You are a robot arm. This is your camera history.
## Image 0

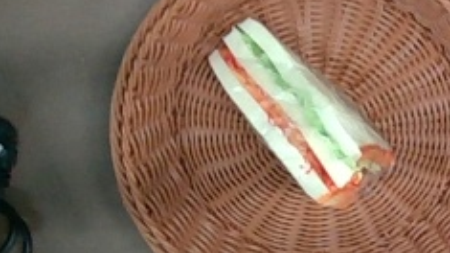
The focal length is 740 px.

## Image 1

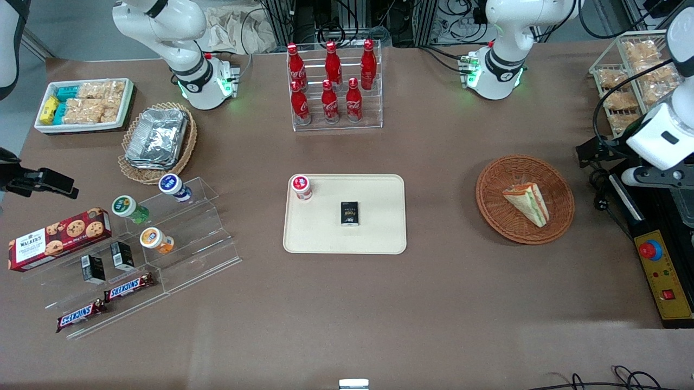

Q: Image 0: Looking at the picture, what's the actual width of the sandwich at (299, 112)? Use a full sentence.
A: The span of the sandwich at (299, 112) from edge to edge is 5.4 cm.
